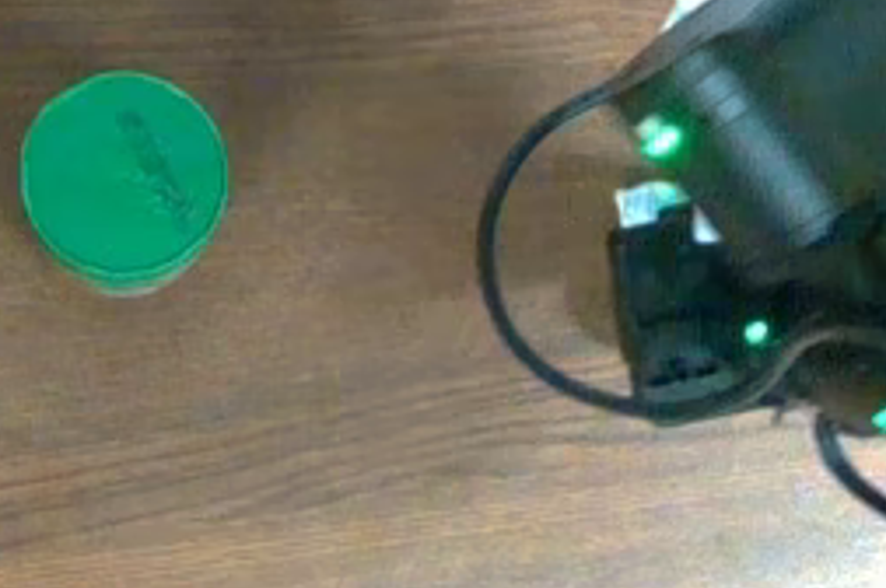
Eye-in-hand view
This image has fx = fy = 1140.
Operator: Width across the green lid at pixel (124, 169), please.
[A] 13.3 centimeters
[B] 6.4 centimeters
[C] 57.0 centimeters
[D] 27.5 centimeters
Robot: B
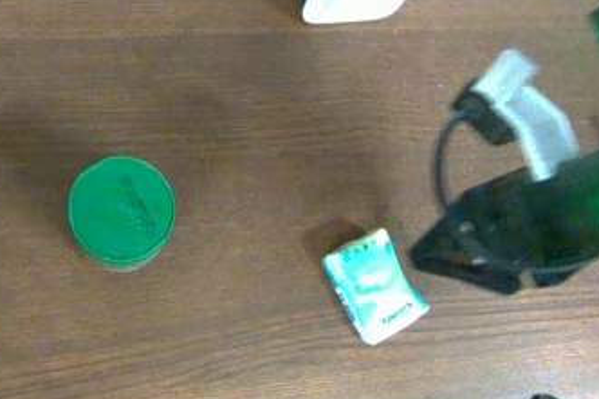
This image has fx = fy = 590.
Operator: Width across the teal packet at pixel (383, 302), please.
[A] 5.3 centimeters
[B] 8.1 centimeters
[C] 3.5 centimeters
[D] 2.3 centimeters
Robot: A
